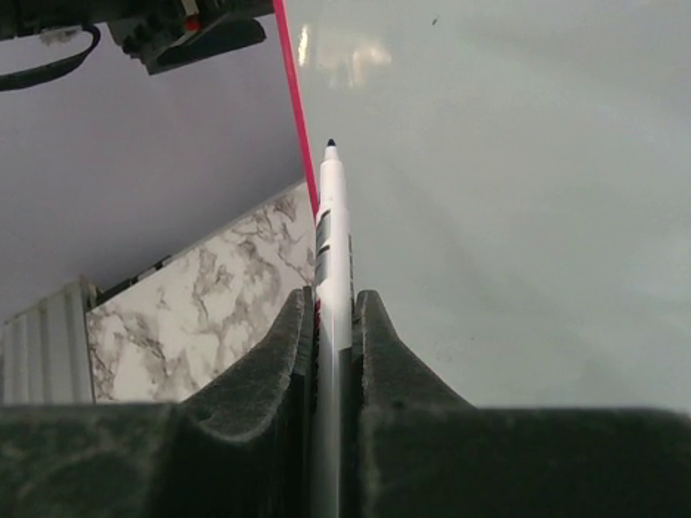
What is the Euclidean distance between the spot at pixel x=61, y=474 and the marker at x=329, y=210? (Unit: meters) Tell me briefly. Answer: The straight-line distance between the spot at pixel x=61, y=474 and the marker at x=329, y=210 is 0.129 meters.
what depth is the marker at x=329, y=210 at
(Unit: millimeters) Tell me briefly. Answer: The range from the camera to the marker at x=329, y=210 is 160 millimeters.
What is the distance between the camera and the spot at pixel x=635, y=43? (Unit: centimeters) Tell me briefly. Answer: The spot at pixel x=635, y=43 lies at roughly 18.0 centimeters from the camera.
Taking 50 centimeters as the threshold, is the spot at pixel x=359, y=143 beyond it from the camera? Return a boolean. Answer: false
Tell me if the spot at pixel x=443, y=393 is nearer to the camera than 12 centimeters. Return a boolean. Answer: true
